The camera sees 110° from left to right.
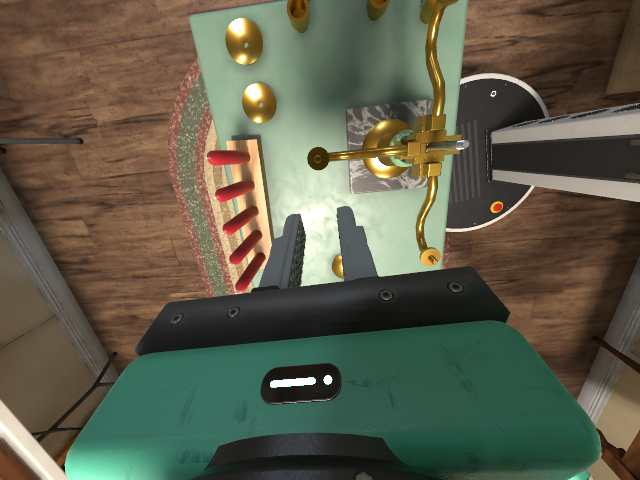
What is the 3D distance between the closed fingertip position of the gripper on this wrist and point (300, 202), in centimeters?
26.1

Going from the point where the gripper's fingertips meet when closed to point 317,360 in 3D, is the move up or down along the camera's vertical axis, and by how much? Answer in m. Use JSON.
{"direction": "down", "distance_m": 0.043}

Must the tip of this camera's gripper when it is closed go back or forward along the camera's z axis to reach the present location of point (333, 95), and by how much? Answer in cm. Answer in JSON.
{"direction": "forward", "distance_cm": 19.0}

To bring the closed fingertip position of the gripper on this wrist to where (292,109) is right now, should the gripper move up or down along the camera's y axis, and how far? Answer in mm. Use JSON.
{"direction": "up", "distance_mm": 197}

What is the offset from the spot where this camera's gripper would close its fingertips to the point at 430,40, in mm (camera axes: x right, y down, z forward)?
(94, -158, 29)

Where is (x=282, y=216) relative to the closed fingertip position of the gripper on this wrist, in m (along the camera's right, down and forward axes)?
(-0.072, -0.032, 0.263)

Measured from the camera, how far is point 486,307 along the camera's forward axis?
61mm

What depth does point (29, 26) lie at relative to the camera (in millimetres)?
994

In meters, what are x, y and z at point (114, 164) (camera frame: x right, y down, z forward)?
(-1.085, -0.398, 1.192)

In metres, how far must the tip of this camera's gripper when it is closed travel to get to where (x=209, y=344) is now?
0.11

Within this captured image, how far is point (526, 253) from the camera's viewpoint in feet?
4.20

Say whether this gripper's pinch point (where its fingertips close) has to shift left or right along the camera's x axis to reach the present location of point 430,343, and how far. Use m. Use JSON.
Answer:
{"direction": "right", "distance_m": 0.027}

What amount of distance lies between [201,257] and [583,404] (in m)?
2.84

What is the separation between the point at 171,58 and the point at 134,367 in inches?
55.84

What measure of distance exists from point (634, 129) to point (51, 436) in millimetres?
2775

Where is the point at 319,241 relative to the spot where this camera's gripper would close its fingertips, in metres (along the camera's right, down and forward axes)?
(-0.001, 0.016, 0.279)

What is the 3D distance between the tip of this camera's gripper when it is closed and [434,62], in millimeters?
171

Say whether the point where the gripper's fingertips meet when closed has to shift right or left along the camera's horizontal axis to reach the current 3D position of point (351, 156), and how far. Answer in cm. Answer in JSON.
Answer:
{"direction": "right", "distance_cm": 3.1}

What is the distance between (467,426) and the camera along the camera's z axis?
0.04 metres

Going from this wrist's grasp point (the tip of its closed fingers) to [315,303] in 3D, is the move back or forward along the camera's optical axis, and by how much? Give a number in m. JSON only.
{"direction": "back", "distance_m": 0.092}
